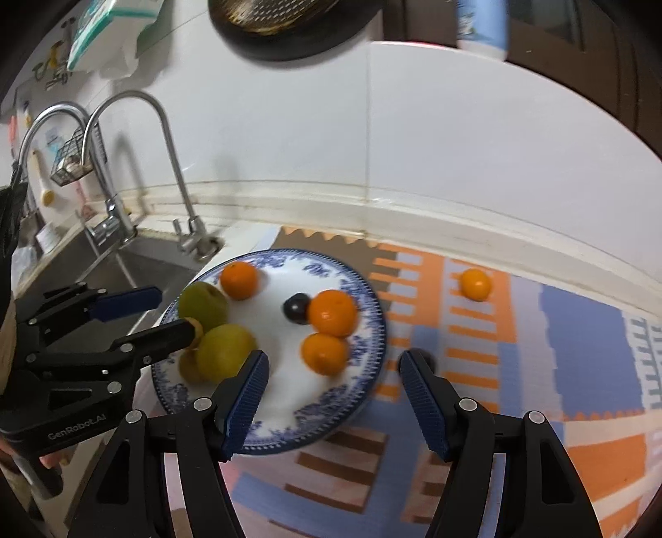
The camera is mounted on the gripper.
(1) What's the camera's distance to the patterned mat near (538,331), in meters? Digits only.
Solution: 0.201
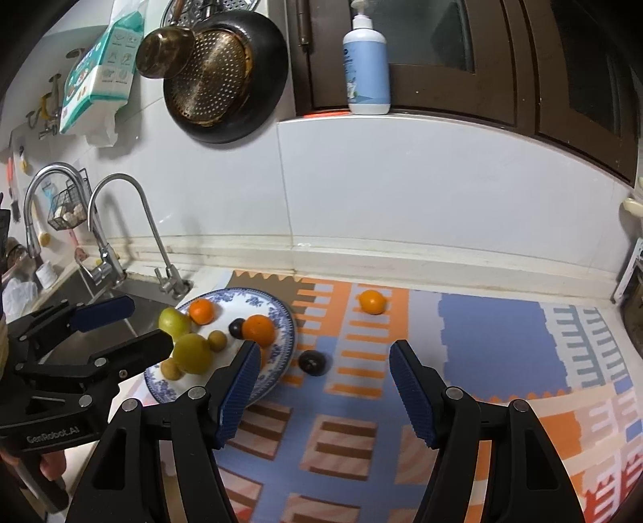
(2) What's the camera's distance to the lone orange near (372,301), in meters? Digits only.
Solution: 0.316
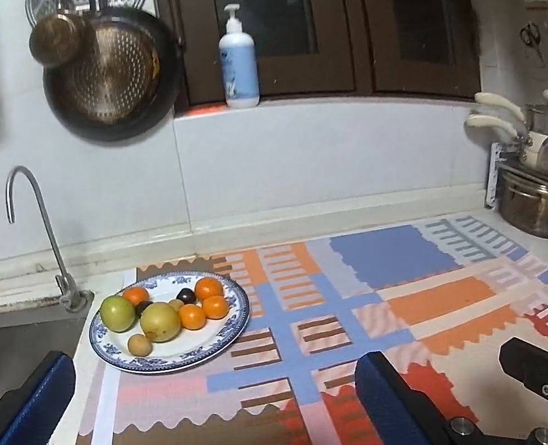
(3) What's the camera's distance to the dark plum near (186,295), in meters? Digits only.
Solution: 0.446
